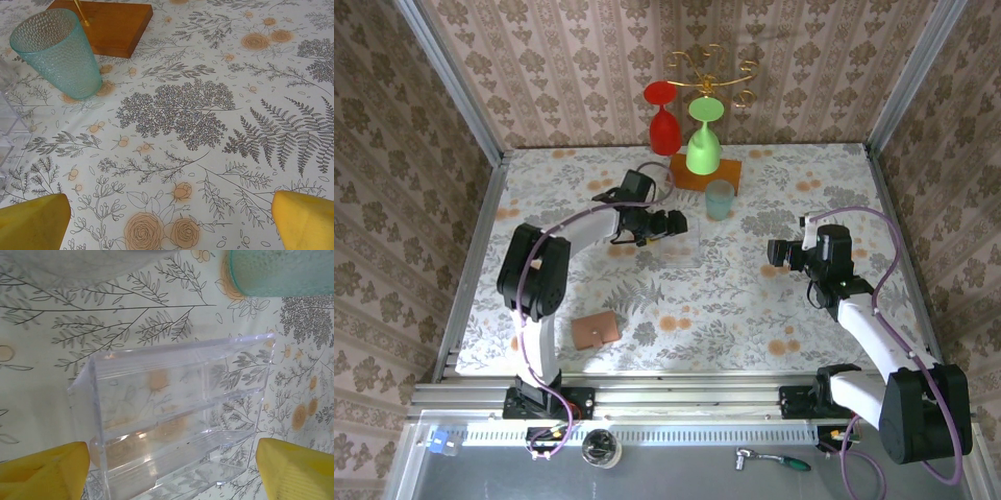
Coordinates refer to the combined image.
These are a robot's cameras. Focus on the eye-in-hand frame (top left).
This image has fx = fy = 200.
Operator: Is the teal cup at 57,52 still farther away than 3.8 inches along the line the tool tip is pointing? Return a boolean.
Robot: True
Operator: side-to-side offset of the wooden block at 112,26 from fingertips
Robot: Left 3.7 inches.
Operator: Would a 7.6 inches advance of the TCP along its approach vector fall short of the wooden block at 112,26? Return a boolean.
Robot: True
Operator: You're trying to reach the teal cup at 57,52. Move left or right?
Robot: Left.
